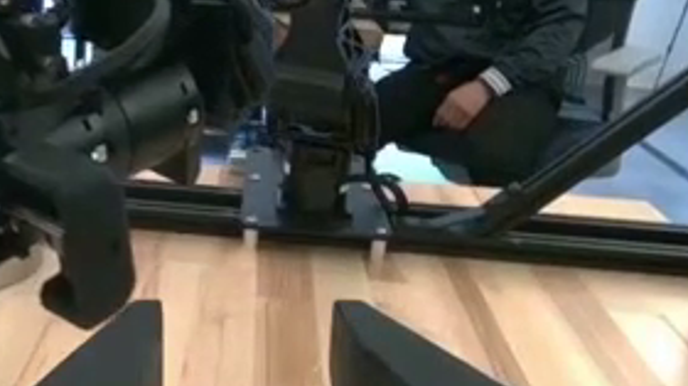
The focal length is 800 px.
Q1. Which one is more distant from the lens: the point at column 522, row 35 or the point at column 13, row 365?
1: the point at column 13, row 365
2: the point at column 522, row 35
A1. 2

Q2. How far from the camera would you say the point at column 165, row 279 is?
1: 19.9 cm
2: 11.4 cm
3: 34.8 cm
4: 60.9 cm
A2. 4

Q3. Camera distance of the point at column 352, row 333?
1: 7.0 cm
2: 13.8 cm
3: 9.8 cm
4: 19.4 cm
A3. 3

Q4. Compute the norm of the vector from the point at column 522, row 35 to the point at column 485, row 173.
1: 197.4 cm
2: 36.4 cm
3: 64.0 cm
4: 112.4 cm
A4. 2

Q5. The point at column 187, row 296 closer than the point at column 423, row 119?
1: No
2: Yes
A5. 2

